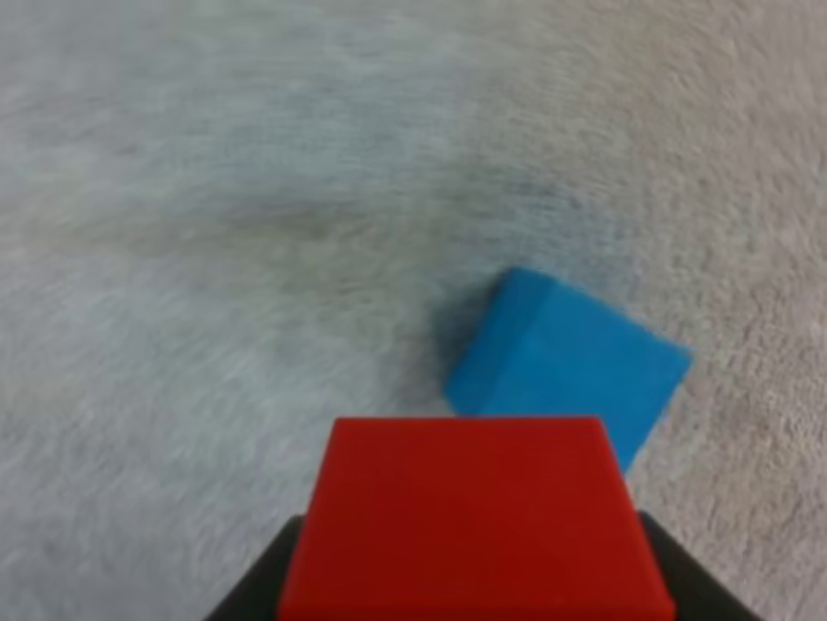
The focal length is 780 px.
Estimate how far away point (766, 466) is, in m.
0.25
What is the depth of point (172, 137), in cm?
19.8
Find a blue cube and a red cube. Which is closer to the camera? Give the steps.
Blue cube: at (567, 364), depth ≈ 18.4 cm
Red cube: at (477, 516), depth ≈ 8.8 cm
Depths: 8.8 < 18.4
Answer: red cube
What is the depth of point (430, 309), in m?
0.22
